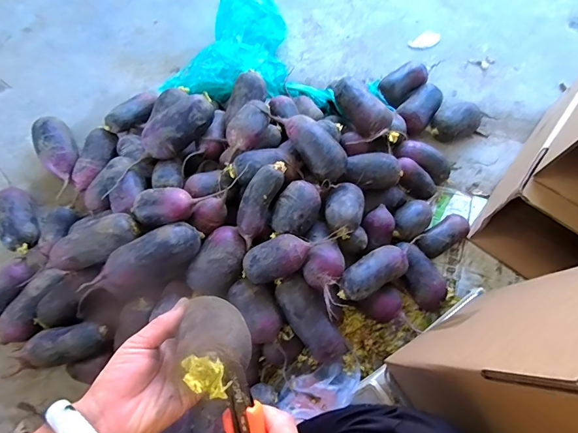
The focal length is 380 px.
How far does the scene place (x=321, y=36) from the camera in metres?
0.947

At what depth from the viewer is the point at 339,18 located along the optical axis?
3.156 feet

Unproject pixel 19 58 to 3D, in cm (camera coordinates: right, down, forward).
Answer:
(-67.1, -39.5, 95.0)

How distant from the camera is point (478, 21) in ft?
3.133

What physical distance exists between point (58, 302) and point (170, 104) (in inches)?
15.54

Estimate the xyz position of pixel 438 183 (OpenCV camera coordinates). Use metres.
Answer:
(0.316, -0.069, 0.784)

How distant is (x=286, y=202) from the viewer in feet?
2.020

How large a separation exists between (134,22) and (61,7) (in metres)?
0.224

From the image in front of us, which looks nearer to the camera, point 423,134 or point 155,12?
point 423,134

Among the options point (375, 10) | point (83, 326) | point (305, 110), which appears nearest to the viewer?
point (83, 326)

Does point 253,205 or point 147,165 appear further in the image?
point 147,165

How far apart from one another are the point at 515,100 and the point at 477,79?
0.101 meters

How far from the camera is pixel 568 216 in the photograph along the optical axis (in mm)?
545

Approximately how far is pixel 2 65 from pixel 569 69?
4.579 ft

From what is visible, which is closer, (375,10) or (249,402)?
(249,402)

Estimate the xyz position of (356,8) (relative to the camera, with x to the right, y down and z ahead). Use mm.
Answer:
(175, -539, 970)

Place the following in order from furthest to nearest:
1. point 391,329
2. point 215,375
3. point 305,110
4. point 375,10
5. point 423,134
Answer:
1. point 375,10
2. point 423,134
3. point 305,110
4. point 391,329
5. point 215,375

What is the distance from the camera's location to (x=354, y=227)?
0.622m

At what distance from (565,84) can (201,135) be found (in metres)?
0.856

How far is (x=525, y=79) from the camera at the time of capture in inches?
35.25

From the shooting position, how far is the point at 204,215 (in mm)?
631

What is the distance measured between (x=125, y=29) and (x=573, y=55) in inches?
44.56

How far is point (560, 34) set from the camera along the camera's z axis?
37.13 inches
